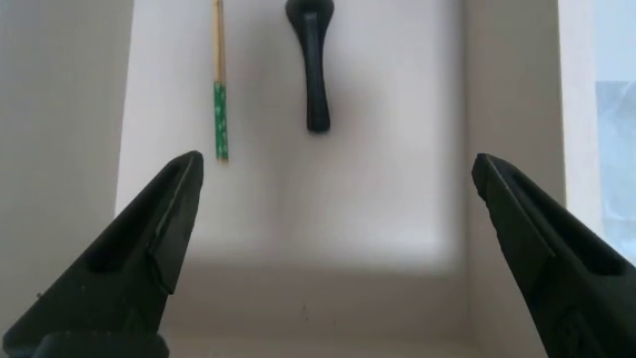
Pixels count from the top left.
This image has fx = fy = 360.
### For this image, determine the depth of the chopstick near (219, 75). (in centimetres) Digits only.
34.8

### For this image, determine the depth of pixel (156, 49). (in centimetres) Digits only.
35.2

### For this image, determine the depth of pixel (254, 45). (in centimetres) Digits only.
34.7

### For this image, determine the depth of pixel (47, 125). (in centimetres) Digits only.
25.3

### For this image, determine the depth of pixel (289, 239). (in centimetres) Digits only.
35.0

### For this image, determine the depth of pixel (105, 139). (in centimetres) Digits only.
32.0

